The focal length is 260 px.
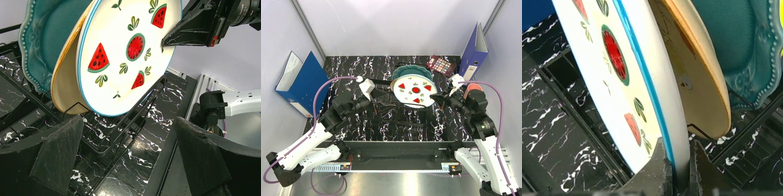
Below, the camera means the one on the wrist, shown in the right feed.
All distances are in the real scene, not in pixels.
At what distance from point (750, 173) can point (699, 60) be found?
1.159 feet

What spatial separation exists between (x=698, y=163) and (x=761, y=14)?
10.1cm

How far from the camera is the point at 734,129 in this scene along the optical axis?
0.463m

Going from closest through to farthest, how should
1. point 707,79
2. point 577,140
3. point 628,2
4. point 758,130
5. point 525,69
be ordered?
point 628,2 → point 707,79 → point 758,130 → point 577,140 → point 525,69

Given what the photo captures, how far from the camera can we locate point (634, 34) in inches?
3.39

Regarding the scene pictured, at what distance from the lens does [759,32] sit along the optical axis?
160 millimetres

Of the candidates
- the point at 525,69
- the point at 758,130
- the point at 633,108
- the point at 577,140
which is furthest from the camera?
the point at 525,69

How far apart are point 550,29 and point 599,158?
0.420m

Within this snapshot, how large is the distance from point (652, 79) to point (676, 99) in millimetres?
12

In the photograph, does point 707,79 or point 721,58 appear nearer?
point 707,79

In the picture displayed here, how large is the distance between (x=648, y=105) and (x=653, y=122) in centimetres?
1.1

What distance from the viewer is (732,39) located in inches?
7.93

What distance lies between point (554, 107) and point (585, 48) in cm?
38.1

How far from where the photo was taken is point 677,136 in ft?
0.322

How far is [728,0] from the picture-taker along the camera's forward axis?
0.176m

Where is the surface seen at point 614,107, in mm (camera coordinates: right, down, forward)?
(-35, 9, 250)

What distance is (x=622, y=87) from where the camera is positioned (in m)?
0.197

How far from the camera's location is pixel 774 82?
0.557 feet

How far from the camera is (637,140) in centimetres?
22.1

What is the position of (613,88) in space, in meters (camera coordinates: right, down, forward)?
(-0.032, -0.007, 0.227)

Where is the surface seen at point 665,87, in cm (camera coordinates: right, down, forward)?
(0.5, -0.4, 9.1)

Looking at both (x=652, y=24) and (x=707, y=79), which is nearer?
(x=652, y=24)

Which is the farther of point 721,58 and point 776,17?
point 721,58
